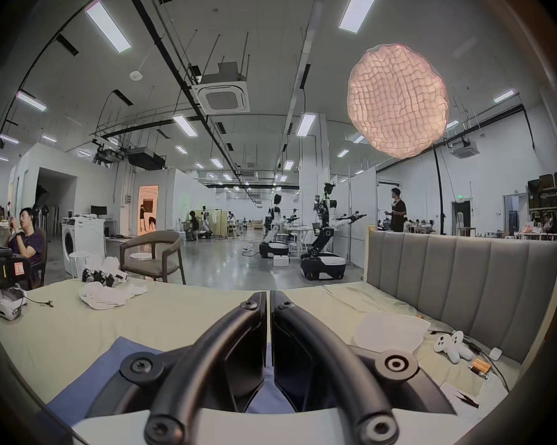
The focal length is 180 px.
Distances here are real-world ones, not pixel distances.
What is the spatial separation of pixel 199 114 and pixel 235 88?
176.1 cm

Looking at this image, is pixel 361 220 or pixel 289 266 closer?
pixel 361 220

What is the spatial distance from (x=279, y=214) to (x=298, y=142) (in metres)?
3.72

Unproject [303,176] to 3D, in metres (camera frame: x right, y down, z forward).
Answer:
(0.880, -1.628, 6.138)

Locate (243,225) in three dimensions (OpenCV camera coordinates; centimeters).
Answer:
(-146.0, 14.9, 734.3)

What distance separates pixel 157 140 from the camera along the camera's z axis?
5.74m

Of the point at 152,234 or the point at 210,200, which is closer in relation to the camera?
the point at 152,234

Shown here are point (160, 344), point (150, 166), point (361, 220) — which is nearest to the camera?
point (160, 344)

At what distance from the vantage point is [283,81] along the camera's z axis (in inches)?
164.66

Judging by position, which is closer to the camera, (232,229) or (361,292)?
(361,292)

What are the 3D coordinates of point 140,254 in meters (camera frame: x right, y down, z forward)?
(-1.685, 0.411, 1.730)

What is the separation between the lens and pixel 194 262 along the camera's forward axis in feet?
11.77

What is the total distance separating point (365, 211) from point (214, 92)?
3.52 m

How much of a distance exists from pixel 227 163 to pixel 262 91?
4.08 metres

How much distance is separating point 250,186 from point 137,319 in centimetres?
742.7

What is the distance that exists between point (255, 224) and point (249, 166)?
117.43 inches

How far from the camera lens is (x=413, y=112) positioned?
794mm

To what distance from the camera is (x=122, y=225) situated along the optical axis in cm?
544.5

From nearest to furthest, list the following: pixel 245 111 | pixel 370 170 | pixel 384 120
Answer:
pixel 384 120 < pixel 370 170 < pixel 245 111

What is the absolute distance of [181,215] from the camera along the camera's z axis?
6.72 m

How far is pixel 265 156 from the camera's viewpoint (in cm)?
800.3

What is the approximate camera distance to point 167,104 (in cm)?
438.6

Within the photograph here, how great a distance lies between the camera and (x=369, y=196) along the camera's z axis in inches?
107.30
